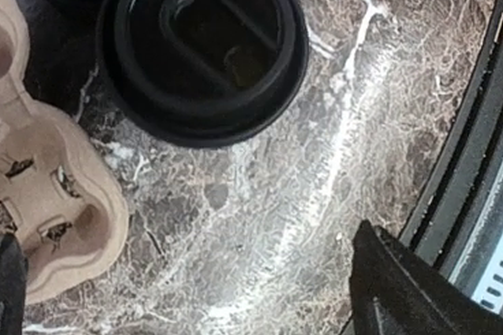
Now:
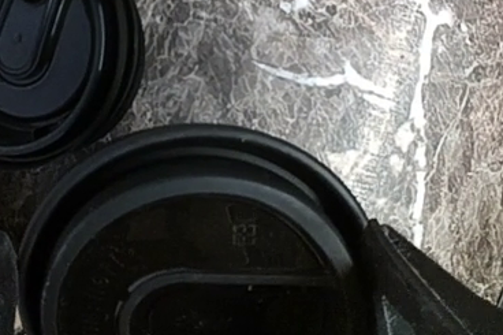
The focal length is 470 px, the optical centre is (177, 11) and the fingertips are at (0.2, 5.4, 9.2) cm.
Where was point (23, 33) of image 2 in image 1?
out of view
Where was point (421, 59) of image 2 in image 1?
[359, 32]
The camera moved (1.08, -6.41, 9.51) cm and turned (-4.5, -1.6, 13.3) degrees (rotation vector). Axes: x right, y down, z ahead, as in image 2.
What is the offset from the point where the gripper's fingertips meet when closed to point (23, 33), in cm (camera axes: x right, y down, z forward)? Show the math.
In image 1: out of view, so can't triangulate
Depth by eye ≈ 16.2 cm
Right of the camera ≈ -5.5 cm
Down from the camera ≈ 0.8 cm
Offset = (right, down, depth) - fingertips = (-5.5, 0.8, 16.2) - (0.2, 5.4, 9.2) = (-5.7, -4.6, 7.0) cm
Between the fingers? no
